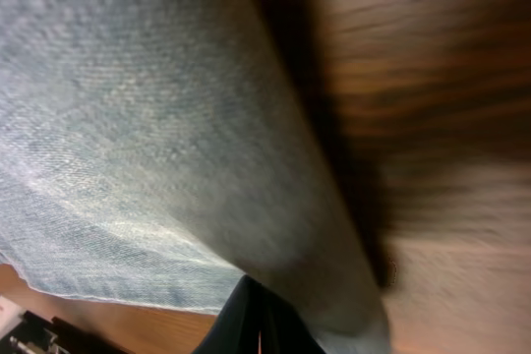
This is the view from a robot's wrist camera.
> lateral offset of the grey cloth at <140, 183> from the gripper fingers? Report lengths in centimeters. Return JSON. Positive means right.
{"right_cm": -3.6}
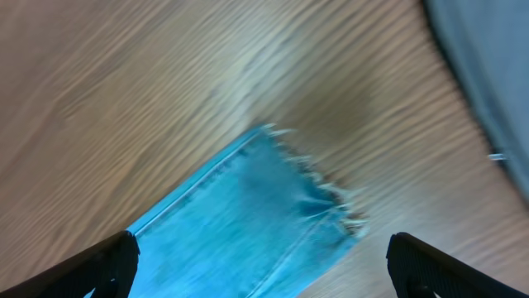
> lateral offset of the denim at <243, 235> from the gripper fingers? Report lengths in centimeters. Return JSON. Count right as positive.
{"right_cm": -2.2}
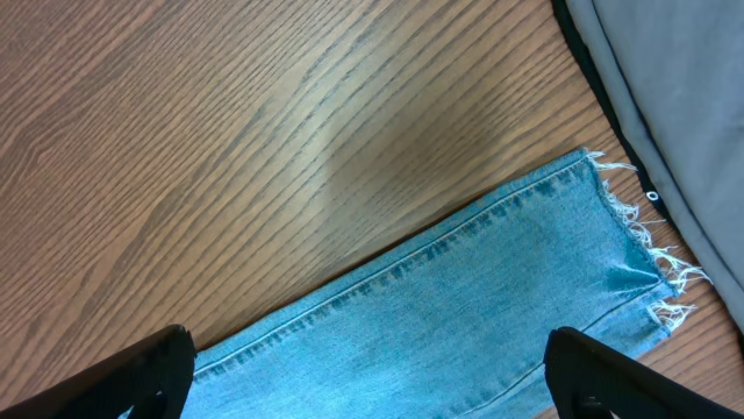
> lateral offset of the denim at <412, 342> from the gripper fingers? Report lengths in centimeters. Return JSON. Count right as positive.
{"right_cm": 3.3}
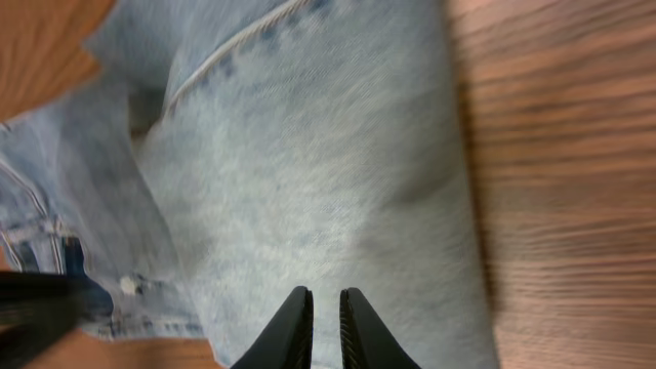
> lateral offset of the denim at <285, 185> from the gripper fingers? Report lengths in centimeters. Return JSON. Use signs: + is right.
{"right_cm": -1.8}
